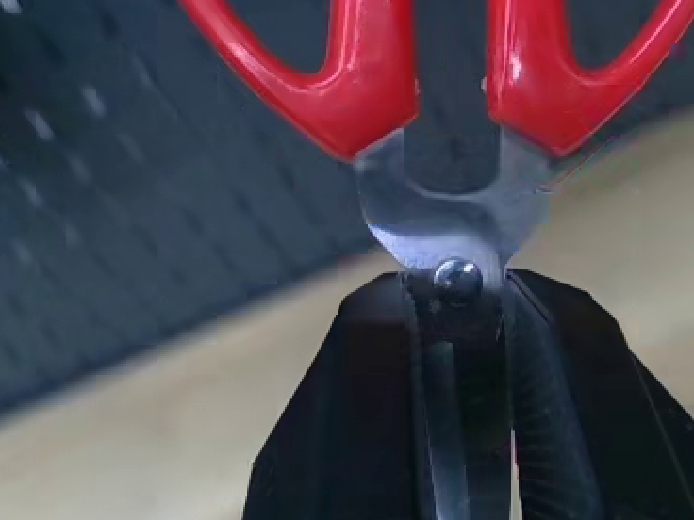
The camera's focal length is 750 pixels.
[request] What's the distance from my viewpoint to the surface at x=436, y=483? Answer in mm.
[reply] 95 mm
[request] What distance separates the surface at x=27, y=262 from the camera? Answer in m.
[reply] 0.360 m
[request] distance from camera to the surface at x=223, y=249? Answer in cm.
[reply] 37.2 cm
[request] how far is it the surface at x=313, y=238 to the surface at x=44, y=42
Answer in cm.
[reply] 15.1 cm
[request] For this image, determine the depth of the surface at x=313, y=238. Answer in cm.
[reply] 37.4 cm
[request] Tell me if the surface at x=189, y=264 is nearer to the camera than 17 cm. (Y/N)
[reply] N
